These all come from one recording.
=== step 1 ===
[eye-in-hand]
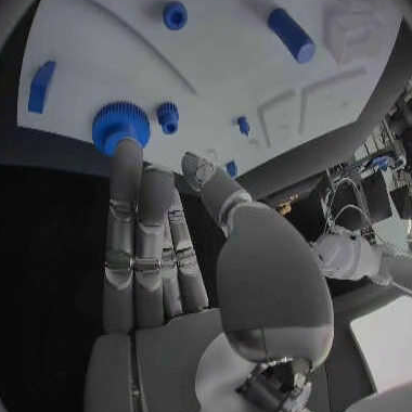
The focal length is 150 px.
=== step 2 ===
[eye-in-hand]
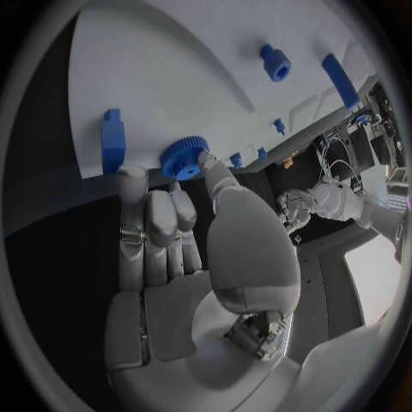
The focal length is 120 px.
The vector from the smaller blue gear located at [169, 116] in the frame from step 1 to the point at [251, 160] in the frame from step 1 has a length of 0.211 metres.
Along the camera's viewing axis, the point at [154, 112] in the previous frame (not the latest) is 0.134 metres out.
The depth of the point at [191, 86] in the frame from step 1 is 0.121 metres.
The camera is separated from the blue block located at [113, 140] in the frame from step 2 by 0.042 metres.
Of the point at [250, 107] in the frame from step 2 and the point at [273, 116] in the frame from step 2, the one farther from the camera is the point at [273, 116] in the frame from step 2.
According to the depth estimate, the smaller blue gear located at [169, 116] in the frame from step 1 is 0.125 metres from the camera.
